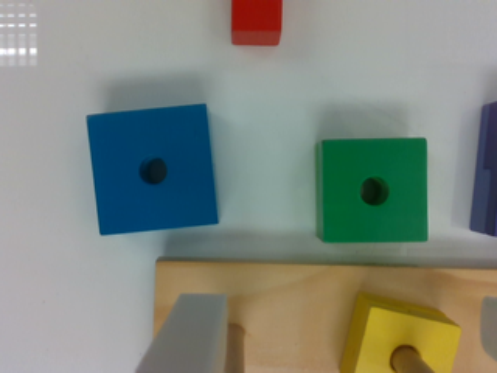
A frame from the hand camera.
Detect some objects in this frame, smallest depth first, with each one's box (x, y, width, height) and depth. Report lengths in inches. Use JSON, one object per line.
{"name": "yellow block", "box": [340, 292, 121, 81], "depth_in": 10.2}
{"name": "red block", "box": [231, 0, 52, 45], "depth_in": 10.8}
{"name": "wooden peg board", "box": [154, 261, 343, 112], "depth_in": 11.4}
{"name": "blue square block", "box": [87, 104, 130, 131], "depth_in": 11.7}
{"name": "green square block", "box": [317, 138, 112, 104], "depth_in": 11.8}

